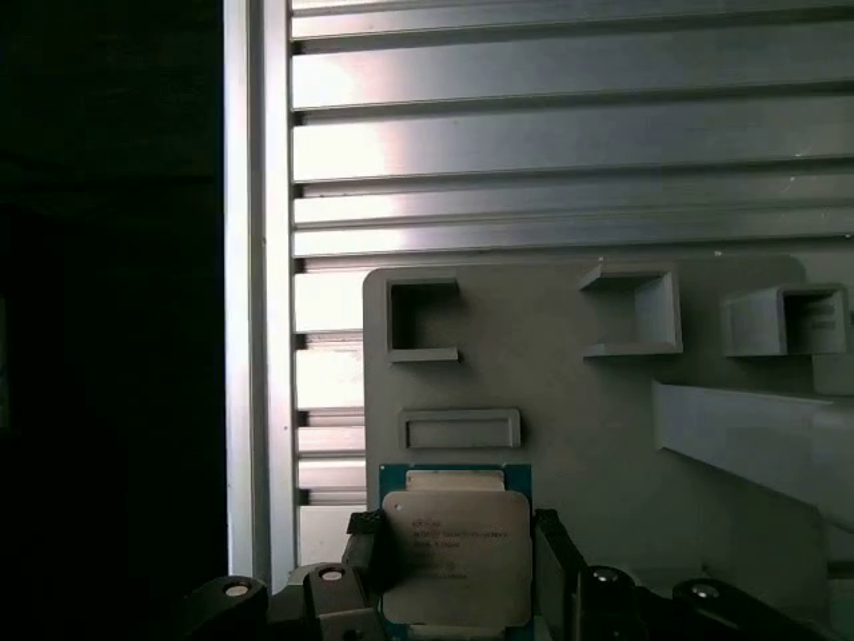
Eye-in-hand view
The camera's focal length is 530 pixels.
- I'd like to know the width of the low rectangular block at (461, 428).
- 19 mm
- Quick one: the cpu at (457, 558) or the low rectangular block at (461, 428), which is farther out from the camera?
- the low rectangular block
- Tell me how long the low rectangular block at (461, 428) is, end to end.
- 56 mm
- How far is the grey fixture plate at (574, 415) from me, looking through this camera?
- 258 mm
